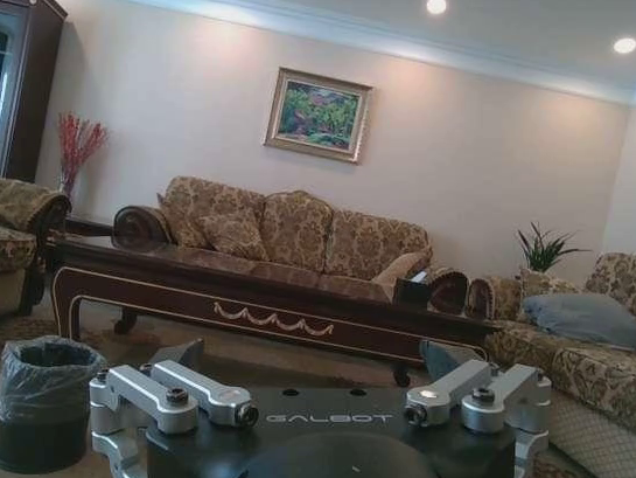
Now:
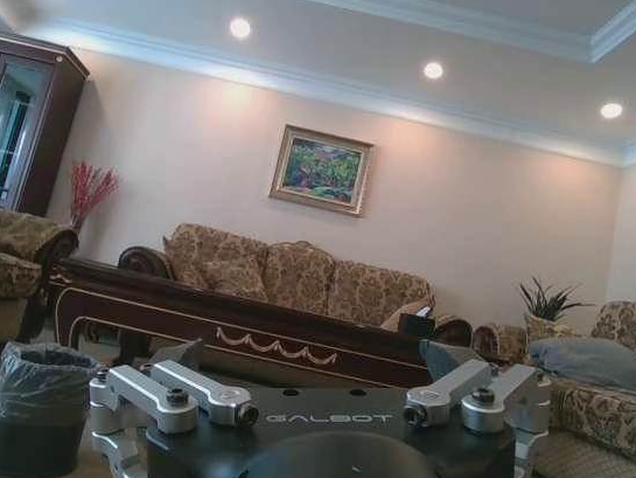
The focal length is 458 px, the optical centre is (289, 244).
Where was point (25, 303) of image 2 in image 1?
[23, 273]
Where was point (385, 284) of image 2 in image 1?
[383, 234]
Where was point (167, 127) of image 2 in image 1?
[155, 73]
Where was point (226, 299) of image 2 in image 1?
[223, 275]
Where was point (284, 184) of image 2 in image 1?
[279, 131]
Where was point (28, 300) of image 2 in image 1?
[26, 270]
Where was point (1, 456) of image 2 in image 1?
[11, 452]
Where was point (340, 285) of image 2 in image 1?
[338, 236]
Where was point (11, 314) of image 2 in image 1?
[10, 286]
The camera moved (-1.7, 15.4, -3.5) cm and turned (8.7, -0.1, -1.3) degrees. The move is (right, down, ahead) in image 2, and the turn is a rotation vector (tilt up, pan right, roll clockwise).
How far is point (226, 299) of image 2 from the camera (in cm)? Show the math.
Same point in image 1: (223, 275)
Lens distortion: small
Corrected for the turn = (223, 275) rotated by (-8.7, 0.1, 1.3) degrees = (221, 345)
Shift in y = 345 − 299 = 46 px
Pixels from centre = 345 − 244 = 101 px
Depth = (focal length × move down − pixels from centre × move ahead) / shift = (458 × 15.4 − 101 × (-3.5)) / 46 = (7053.2 − (-353.5)) / 46 = 7406.7 / 46 = 161.0 cm
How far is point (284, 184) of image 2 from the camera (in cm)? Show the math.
Same point in image 1: (279, 131)
Lens distortion: small
Corrected for the turn = (279, 131) rotated by (-8.7, 0.1, 1.3) degrees = (282, 202)
Shift in y = 202 − 184 = 18 px
Pixels from centre = 202 − 244 = -42 px
Depth = (focal length × move down − pixels from centre × move ahead) / shift = (458 × 15.4 − (-42) × (-3.5)) / 18 = (7053.2 − 147) / 18 = 6906.2 / 18 = 383.7 cm
